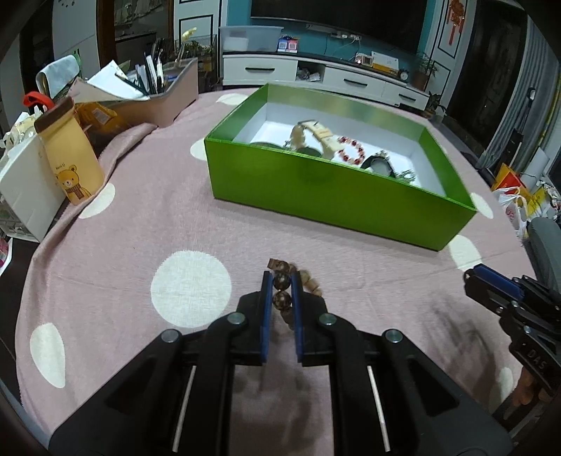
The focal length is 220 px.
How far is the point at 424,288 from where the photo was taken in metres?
0.177

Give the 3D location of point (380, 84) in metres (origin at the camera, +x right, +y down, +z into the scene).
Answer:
(0.915, -1.267, 1.522)

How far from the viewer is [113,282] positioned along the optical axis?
14.9 centimetres

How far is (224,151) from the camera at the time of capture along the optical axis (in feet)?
0.570

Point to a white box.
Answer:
(25, 189)

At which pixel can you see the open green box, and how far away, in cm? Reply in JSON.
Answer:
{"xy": [337, 189], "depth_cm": 17.9}

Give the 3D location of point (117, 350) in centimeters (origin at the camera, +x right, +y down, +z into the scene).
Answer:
(-13.2, 10.4, 11.3)

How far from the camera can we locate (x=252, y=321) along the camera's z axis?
8.0 centimetres

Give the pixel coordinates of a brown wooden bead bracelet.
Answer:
[282, 281]

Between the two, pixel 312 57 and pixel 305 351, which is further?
pixel 312 57

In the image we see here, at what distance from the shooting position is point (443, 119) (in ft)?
6.645

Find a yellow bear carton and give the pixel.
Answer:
[70, 154]

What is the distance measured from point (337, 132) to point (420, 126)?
0.147 metres

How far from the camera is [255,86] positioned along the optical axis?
5.090 ft

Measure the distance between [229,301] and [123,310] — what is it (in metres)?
0.097

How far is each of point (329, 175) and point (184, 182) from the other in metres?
0.169

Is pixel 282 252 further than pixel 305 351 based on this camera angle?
Yes

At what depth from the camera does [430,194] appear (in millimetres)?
153

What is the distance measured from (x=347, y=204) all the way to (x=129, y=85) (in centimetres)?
37.4

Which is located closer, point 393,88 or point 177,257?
point 177,257

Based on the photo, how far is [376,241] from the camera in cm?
20.9
